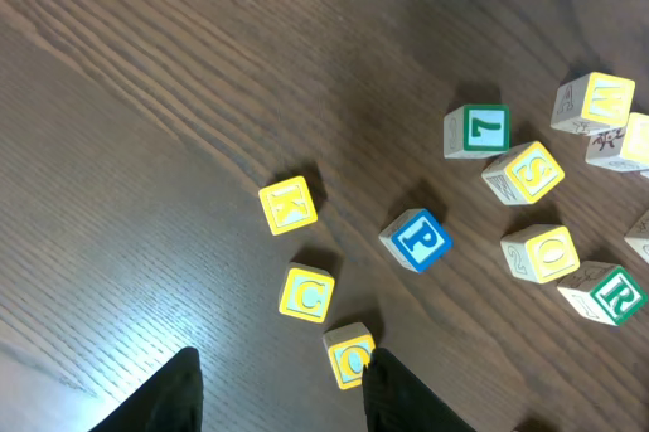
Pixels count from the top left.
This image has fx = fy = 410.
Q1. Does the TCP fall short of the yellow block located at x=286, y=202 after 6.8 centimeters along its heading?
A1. Yep.

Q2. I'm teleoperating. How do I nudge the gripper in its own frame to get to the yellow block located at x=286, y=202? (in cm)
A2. Right by 0.5 centimeters / down by 2.6 centimeters / forward by 16.5 centimeters.

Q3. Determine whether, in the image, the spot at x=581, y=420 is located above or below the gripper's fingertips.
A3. Below.

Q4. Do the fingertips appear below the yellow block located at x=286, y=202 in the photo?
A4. Yep.

